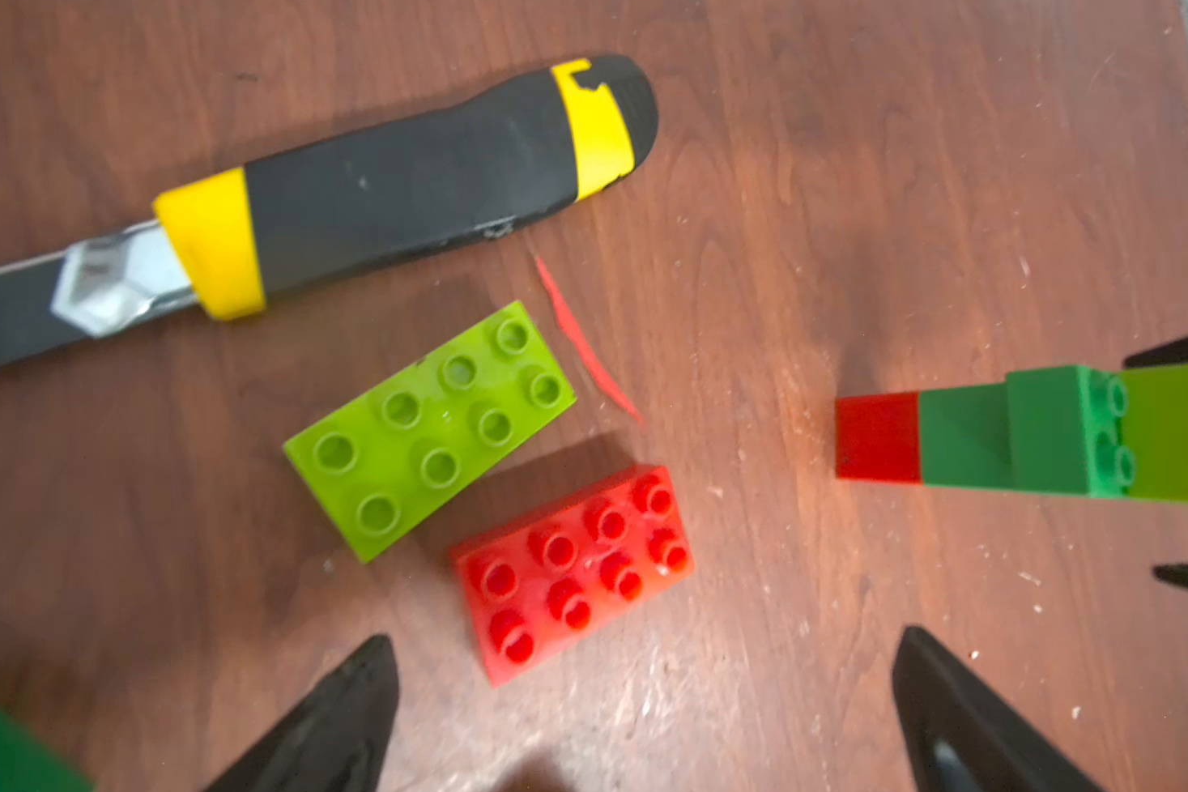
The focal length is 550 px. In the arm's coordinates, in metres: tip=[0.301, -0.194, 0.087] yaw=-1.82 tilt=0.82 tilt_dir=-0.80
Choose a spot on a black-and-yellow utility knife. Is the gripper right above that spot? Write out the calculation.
Black-and-yellow utility knife: at (417, 186)
Spot straight below the gripper: (553, 586)
Error right in the picture ≈ -0.040 m
Error up in the picture ≈ 0.096 m
Picture right, in the arm's axes = (cos(yaw), sin(yaw)) = (cos(-1.82), sin(-1.82)) = (-0.247, -0.969)
Picture up, in the arm's axes = (-sin(yaw), cos(yaw)) = (0.969, -0.247)
Move = error right × picture right + error up × picture up = -0.040 × (-0.247, -0.969) + 0.096 × (0.969, -0.247) = (0.103, 0.015) m
Goal = tip + move = (0.301, -0.194) + (0.103, 0.015) = (0.404, -0.179) m
Length of the move = √(0.103² + 0.015²) = 0.104 m
Lined up (within 0.02 m)? 0.104 ≥ 0.02, so no
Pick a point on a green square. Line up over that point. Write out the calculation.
Green square: at (396, 453)
Spot straight below the gripper: (553, 586)
Error right in the picture ≈ -0.040 m
Error up in the picture ≈ 0.031 m
Picture right, in the arm's axes = (cos(yaw), sin(yaw)) = (cos(-1.82), sin(-1.82)) = (-0.247, -0.969)
Picture up, in the arm's axes = (-sin(yaw), cos(yaw)) = (0.969, -0.247)
Move = error right × picture right + error up × picture up = -0.040 × (-0.247, -0.969) + 0.031 × (0.969, -0.247) = (0.040, 0.031) m
Goal = tip + move = (0.301, -0.194) + (0.040, 0.031) = (0.341, -0.163) m
Length of the move = √(0.040² + 0.031²) = 0.051 m
Lined up before moving (within 0.02 m)? 0.051 ≥ 0.02, so no
